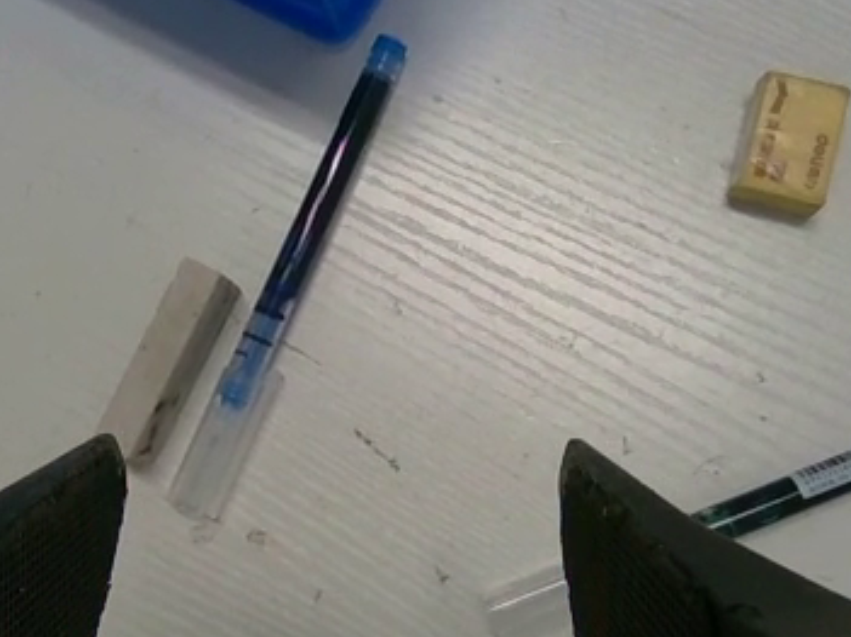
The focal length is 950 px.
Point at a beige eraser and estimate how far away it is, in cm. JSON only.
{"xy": [791, 146], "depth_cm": 24.1}
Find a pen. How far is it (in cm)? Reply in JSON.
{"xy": [241, 398], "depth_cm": 25.6}
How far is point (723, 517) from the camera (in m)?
0.24
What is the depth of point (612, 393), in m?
0.25
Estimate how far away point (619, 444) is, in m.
0.25
